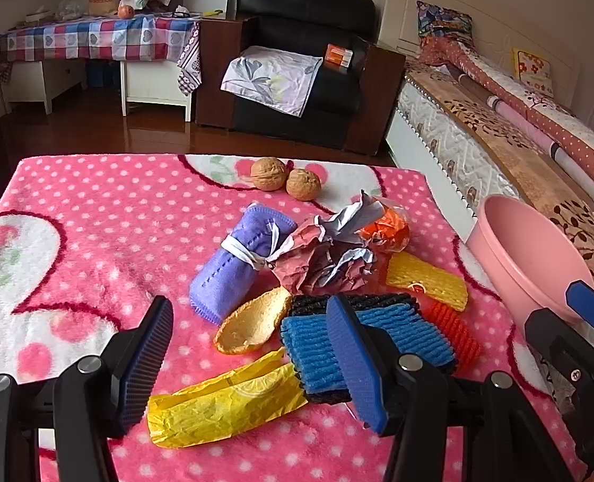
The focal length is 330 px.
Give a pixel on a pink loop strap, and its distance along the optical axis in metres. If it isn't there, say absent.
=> absent
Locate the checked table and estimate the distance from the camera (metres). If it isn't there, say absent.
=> (95, 40), 1.104 meters
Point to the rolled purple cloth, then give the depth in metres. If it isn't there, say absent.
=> (233, 270), 0.226 meters
